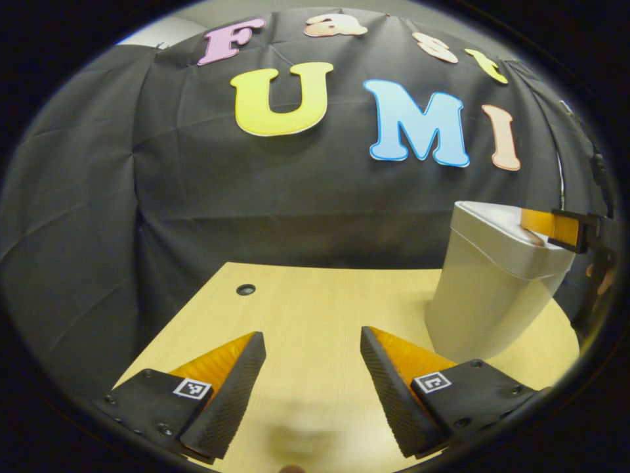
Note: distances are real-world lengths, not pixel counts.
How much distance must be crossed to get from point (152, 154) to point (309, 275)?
0.824 metres

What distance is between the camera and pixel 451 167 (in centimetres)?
55.4

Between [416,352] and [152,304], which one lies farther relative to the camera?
[152,304]

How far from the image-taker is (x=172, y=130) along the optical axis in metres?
0.559

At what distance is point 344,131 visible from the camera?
54.9cm

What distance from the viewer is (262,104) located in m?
0.523

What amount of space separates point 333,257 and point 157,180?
777 mm

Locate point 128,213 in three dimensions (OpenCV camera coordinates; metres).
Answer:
(-0.777, -0.118, 0.619)

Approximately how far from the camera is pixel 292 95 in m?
0.513

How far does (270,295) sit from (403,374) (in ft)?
1.723

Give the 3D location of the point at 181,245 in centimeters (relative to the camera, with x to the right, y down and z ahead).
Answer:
(-55.6, 4.0, 74.9)

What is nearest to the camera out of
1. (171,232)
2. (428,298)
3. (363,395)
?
(363,395)

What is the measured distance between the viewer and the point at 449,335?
29.1 cm

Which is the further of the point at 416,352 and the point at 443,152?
the point at 443,152

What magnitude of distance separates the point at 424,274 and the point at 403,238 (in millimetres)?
155

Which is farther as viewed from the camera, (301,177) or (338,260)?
(338,260)

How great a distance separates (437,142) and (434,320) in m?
0.586

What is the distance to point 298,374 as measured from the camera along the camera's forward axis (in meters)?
0.311

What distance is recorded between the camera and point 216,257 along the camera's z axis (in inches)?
29.75

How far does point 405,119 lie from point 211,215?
75.1 cm

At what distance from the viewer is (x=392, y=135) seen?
54.0 cm

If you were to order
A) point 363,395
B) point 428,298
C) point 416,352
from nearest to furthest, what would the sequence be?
1. point 416,352
2. point 363,395
3. point 428,298

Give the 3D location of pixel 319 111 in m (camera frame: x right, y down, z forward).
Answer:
(0.018, -0.426, 0.527)
